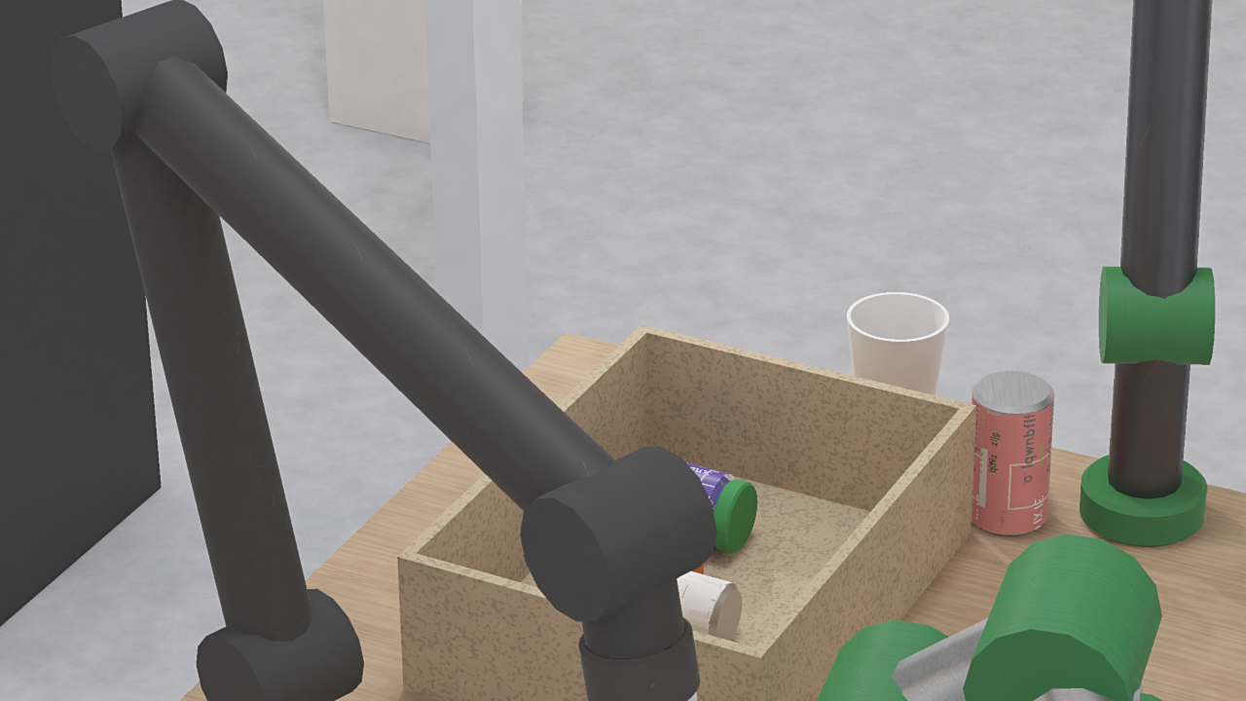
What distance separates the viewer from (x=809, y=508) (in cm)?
301.6

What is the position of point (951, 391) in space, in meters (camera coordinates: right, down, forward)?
(0.443, 0.056, 4.948)

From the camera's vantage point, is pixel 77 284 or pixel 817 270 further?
pixel 817 270

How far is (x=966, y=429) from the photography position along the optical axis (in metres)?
2.918

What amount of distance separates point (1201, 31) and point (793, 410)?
0.463 m

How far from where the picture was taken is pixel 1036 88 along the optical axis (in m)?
5.780

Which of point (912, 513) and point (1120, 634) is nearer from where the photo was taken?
point (1120, 634)

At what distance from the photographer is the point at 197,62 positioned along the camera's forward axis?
2470 mm

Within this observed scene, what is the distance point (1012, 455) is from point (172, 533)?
76.13 inches

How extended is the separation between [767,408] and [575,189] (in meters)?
2.496

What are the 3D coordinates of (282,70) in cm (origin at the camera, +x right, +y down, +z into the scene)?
(-54.3, -44.7, 586.1)

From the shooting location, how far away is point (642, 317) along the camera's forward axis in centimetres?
513.6

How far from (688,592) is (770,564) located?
0.143m

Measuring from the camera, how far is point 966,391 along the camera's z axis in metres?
4.948

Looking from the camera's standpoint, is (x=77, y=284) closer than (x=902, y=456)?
No

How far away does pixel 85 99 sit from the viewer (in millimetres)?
2467

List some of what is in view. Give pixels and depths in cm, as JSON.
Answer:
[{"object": "can", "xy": [1011, 453], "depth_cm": 293.8}]

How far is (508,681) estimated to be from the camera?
2.744 metres
